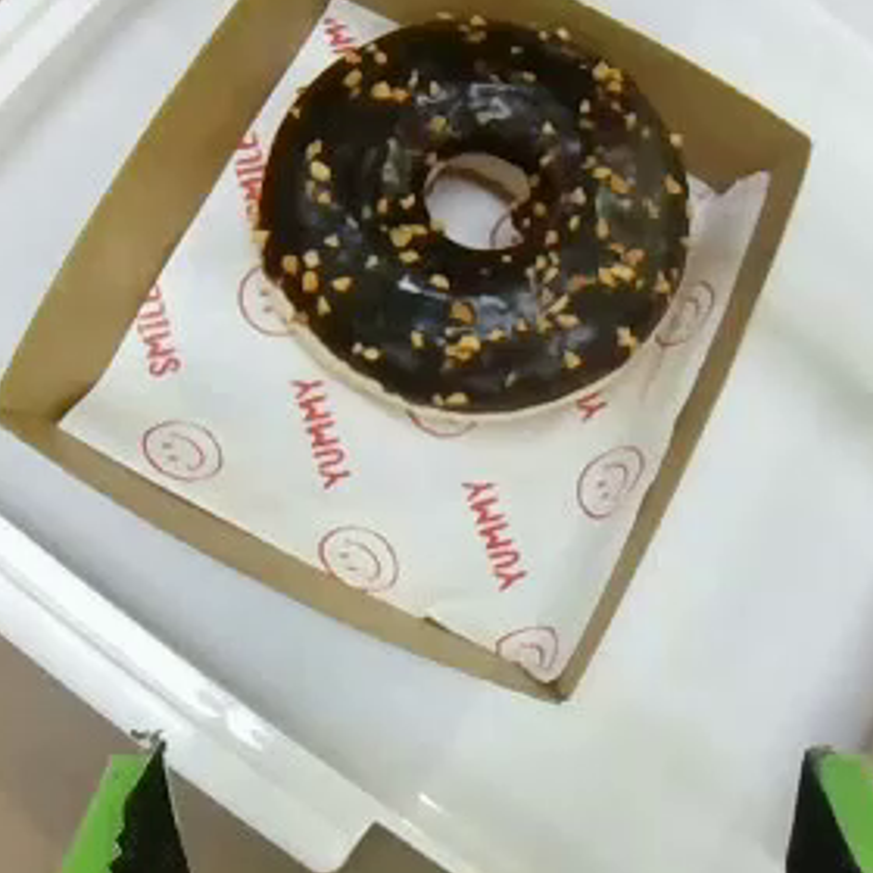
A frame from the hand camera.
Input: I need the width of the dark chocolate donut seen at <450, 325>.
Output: Looks like 0.09 m.
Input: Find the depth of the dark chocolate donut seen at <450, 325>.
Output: I'd say 0.22 m.
